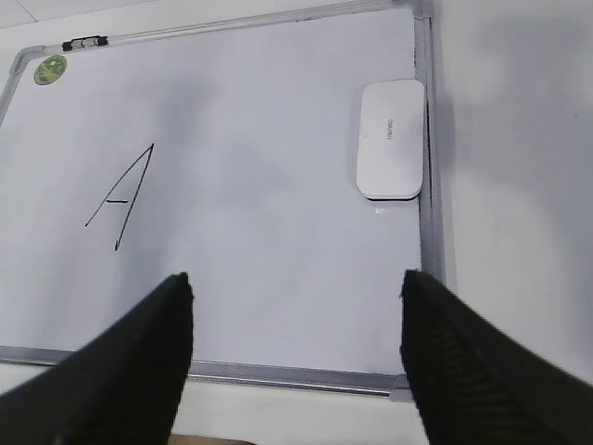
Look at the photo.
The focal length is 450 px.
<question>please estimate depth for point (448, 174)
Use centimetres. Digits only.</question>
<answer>44</answer>
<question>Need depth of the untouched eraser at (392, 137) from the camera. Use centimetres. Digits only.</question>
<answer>44</answer>
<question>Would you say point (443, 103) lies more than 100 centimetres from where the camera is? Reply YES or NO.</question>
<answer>NO</answer>
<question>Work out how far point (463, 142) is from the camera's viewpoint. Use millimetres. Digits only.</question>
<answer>452</answer>
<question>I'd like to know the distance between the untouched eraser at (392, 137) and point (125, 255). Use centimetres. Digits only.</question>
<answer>31</answer>
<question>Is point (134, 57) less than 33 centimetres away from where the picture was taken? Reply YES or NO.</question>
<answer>NO</answer>
